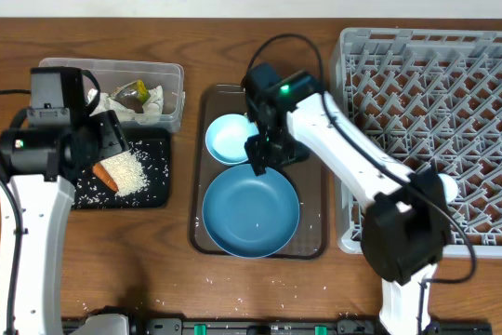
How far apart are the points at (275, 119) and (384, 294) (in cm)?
30.5
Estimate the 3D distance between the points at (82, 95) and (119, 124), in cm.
11.6
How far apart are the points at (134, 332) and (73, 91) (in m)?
0.405
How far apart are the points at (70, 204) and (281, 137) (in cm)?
34.7
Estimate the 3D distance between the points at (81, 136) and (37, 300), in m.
0.186
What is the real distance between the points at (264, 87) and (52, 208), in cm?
36.9
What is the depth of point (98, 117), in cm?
62.4
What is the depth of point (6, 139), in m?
0.450
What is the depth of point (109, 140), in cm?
62.9
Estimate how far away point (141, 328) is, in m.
0.736
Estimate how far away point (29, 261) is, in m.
0.409
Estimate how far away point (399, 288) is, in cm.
54.3
